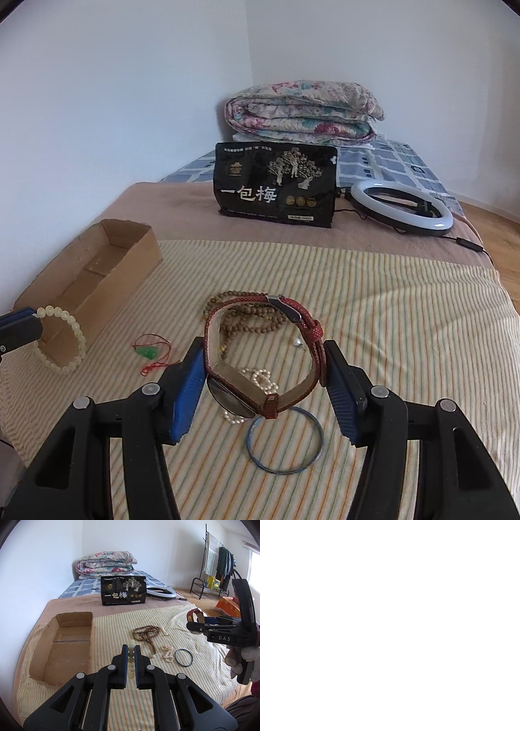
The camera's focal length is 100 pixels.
Need the camera-distance difference: pixel (129, 575) minus pixel (156, 647). Answer in inches. Round it. Answer: 6
what depth is pixel (53, 595) at
Answer in inches. Round it. Answer: 22
How far off is the box seen at (65, 643) from the striped blanket seen at (113, 630), in inches? Round it. Answer: 7
